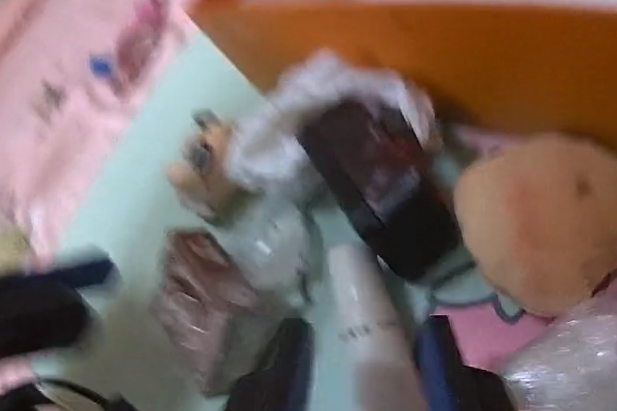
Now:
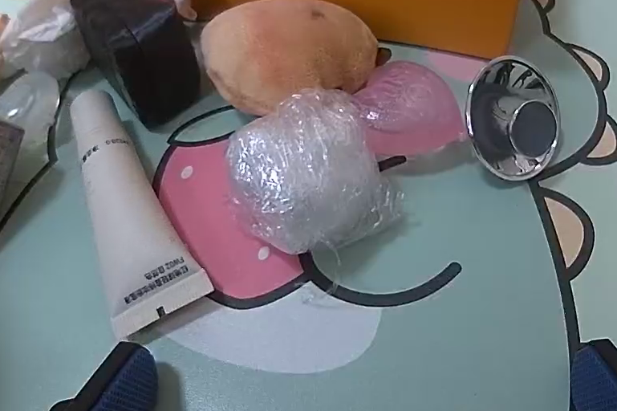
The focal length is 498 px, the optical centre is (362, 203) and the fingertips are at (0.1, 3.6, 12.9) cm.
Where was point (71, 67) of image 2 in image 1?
[310, 191]
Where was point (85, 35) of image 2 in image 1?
[322, 176]
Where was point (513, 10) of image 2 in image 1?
out of view
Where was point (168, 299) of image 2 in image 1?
out of view
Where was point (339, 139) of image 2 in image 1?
[602, 381]
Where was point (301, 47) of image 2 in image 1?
[568, 246]
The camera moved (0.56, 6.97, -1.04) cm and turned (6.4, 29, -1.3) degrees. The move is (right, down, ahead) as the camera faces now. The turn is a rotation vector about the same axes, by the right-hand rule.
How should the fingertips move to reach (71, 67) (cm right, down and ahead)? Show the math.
In image 1: (310, 191)
Lens distortion: too large to triangulate
Depth ~ 17.4 cm
Right of the camera ~ -12.0 cm
Down from the camera ~ -5.6 cm
From the fingertips = (right, down, depth) - fingertips = (-12.0, -5.6, 17.4) - (0.1, 3.6, 12.9) = (-12.1, -9.2, 4.5) cm
If I closed now, would that point be between the fingertips? no
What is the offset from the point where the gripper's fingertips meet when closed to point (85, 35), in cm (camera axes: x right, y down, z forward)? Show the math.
In image 1: (322, 176)
Lens distortion: too large to triangulate
Depth ~ 15.8 cm
Right of the camera ~ -10.4 cm
Down from the camera ~ -6.3 cm
From the fingertips = (right, down, depth) - fingertips = (-10.4, -6.3, 15.8) - (0.1, 3.6, 12.9) = (-10.5, -9.9, 2.9) cm
If I closed now, would that point be between the fingertips? no
